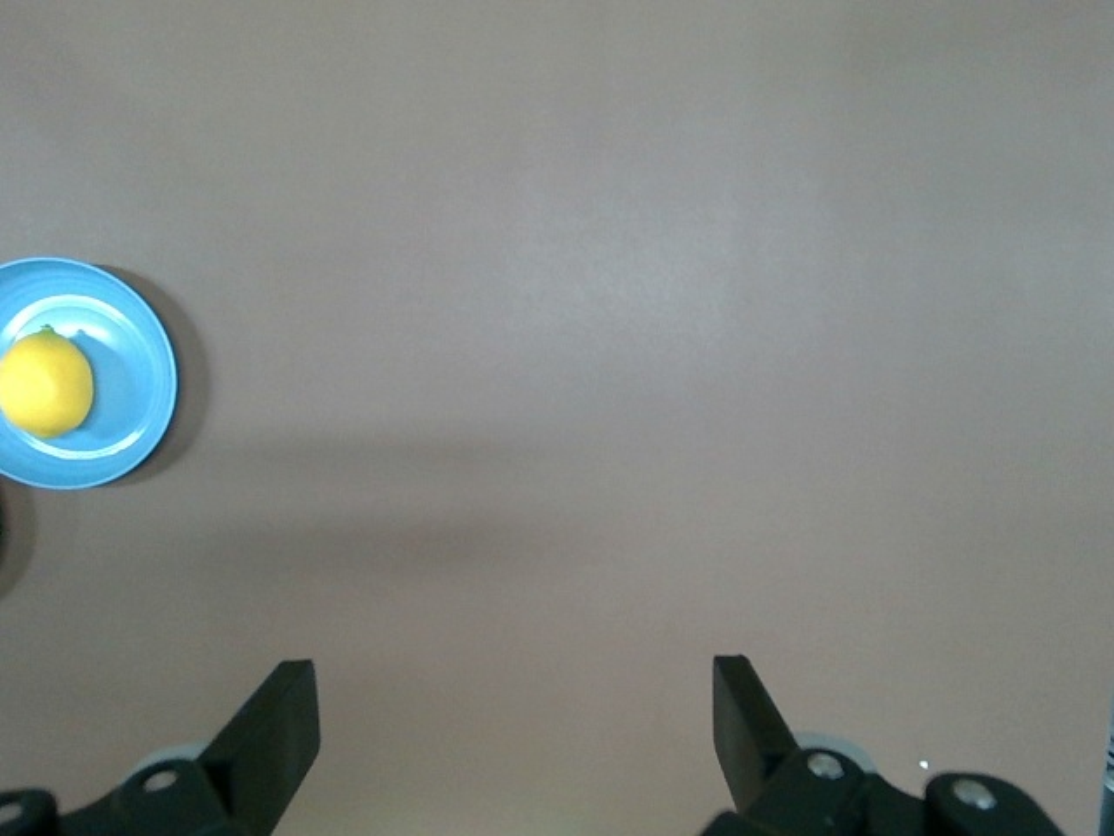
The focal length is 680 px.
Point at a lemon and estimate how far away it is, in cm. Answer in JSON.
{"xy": [44, 385], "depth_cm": 54.1}
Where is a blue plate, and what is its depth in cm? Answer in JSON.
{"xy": [138, 410], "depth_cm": 59.9}
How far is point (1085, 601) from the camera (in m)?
0.655
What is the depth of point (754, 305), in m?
0.611
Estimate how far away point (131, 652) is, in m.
0.630
